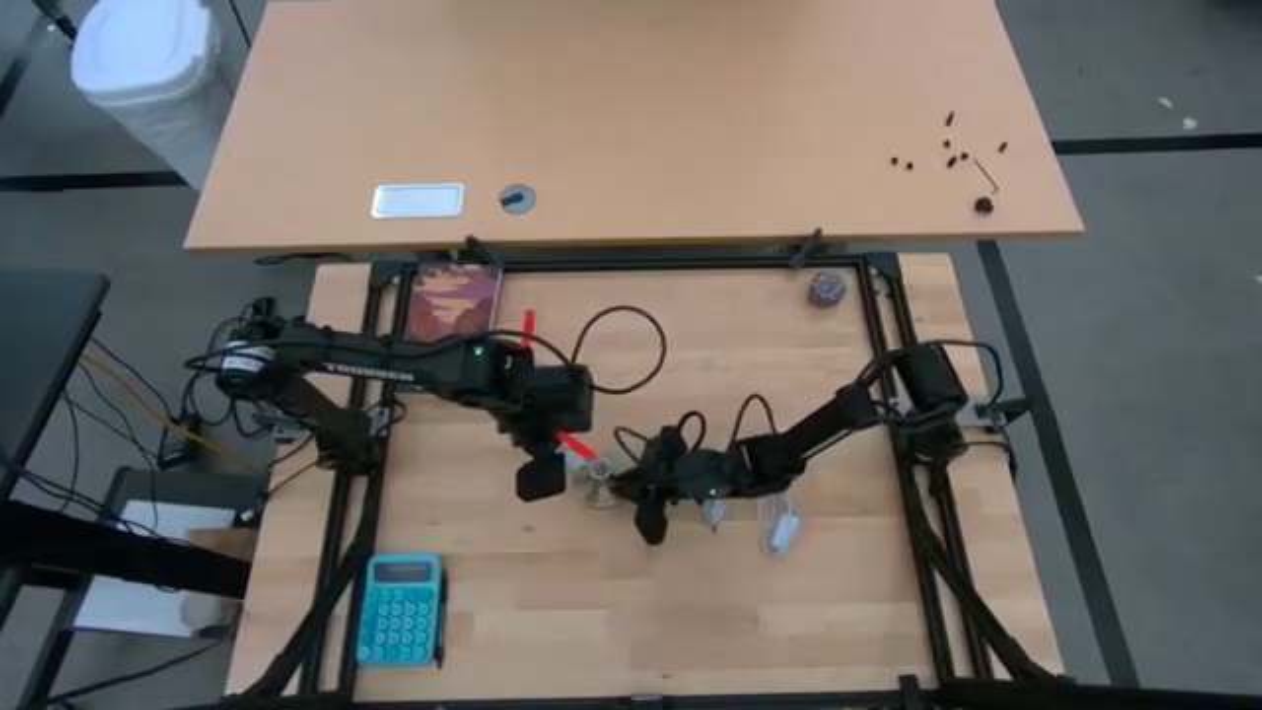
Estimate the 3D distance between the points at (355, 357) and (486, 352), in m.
0.132
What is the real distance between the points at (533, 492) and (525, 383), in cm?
15.2
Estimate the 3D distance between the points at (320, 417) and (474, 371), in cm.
29.2
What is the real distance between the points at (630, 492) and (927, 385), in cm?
44.5
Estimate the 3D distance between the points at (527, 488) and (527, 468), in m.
0.027
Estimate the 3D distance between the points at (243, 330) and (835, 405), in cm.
67.3
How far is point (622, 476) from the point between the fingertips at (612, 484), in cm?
2.0
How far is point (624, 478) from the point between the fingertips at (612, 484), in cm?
2.1
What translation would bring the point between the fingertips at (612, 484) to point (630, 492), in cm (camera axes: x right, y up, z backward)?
2.8, -0.3, 4.5
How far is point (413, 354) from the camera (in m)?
0.671
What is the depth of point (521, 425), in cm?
76.7
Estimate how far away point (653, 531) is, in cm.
87.2
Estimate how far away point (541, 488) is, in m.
0.775
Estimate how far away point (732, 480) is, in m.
0.843
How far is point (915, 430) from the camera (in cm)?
90.9
